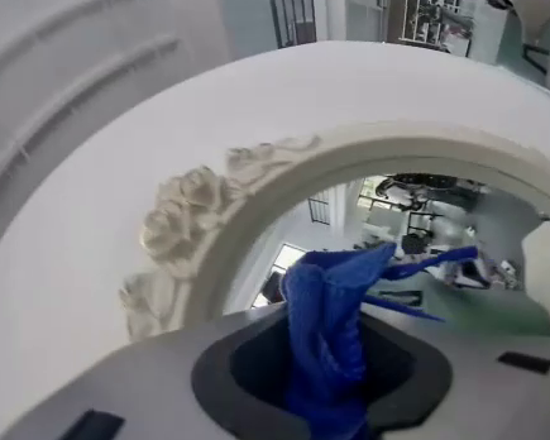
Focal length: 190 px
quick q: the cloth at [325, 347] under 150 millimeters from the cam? yes
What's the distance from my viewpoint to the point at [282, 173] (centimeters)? 20 centimeters
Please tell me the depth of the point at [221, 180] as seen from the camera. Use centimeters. 18 centimeters
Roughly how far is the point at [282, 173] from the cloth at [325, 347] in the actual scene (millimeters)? 160 millimeters
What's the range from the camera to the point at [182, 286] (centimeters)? 15 centimeters
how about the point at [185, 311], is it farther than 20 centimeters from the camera no
